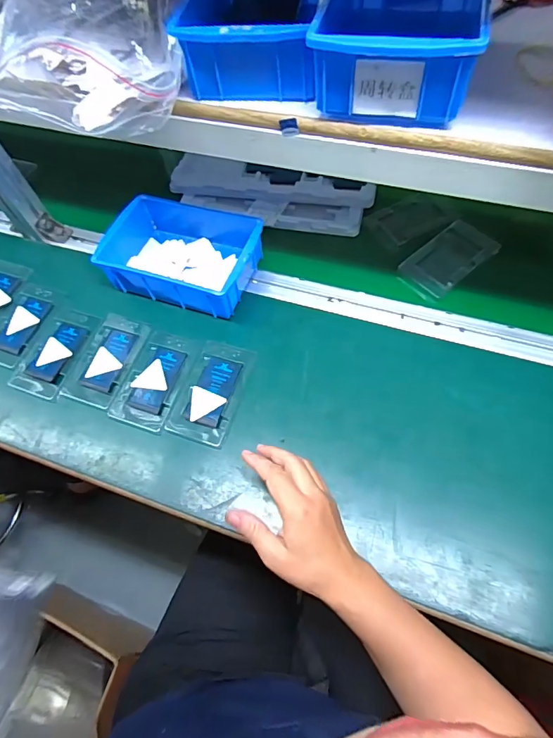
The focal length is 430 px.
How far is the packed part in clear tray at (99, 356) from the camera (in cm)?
56.8
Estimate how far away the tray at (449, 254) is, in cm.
58.5
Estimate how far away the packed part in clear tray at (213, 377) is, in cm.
52.7
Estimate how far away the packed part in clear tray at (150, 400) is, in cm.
54.2
